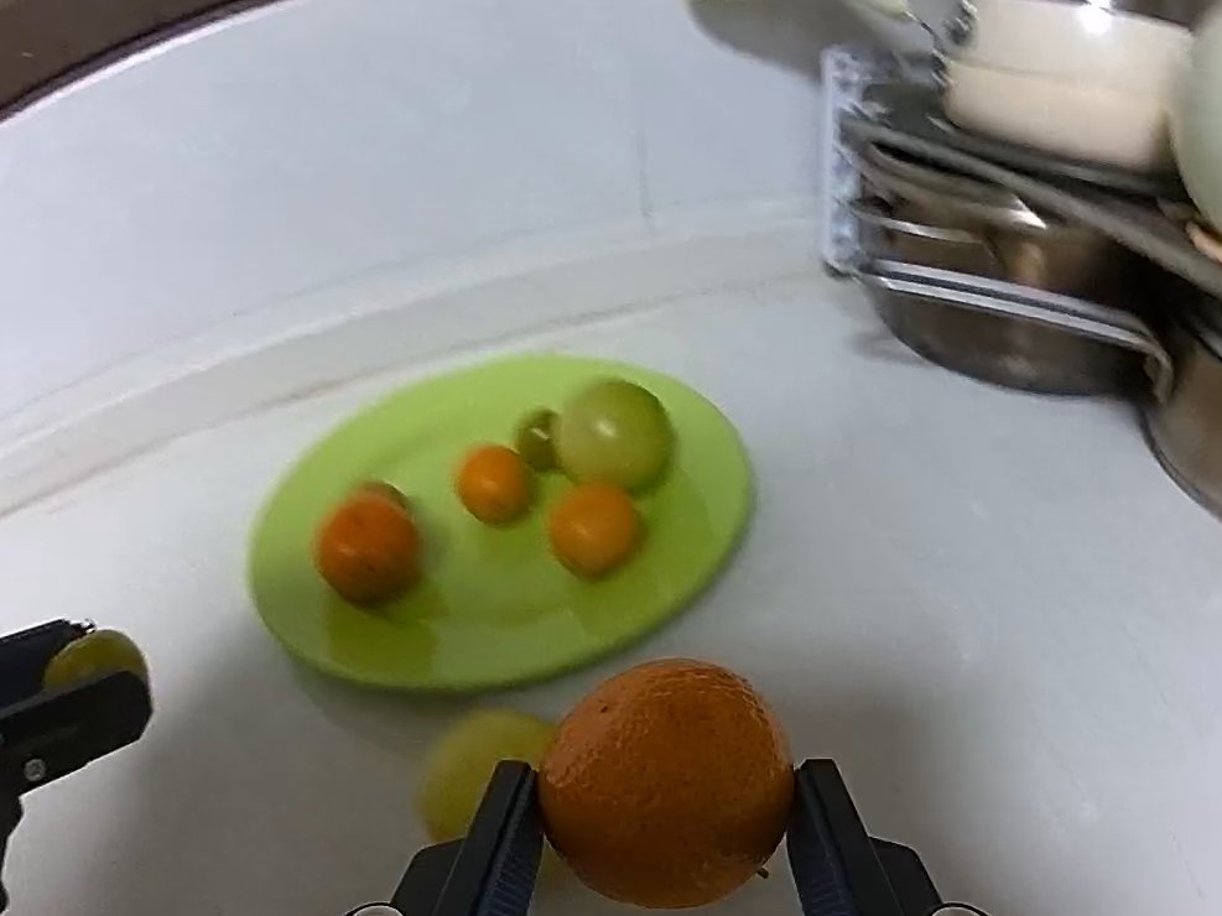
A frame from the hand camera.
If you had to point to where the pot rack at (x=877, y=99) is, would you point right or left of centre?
Right
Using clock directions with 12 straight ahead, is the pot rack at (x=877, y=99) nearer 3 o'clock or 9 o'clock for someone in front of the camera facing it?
9 o'clock
